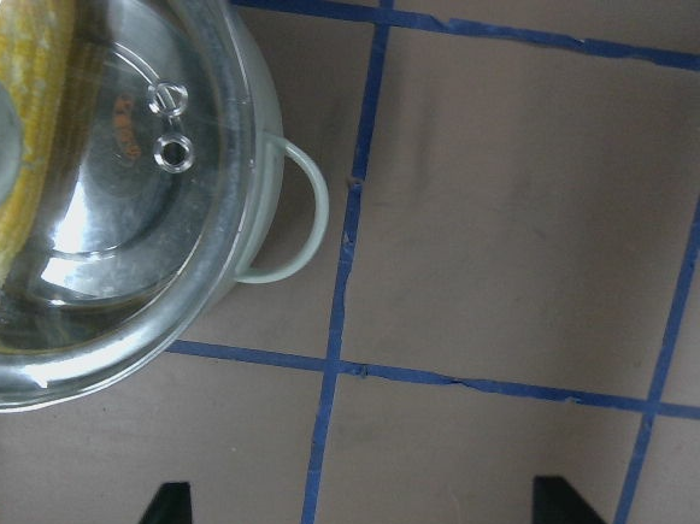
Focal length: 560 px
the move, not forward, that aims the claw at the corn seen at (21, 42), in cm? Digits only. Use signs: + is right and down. -16.0, -17.0
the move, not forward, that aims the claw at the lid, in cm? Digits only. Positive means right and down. -14.4, -14.0
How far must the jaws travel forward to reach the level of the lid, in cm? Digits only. 17.6
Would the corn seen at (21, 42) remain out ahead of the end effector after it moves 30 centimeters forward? No
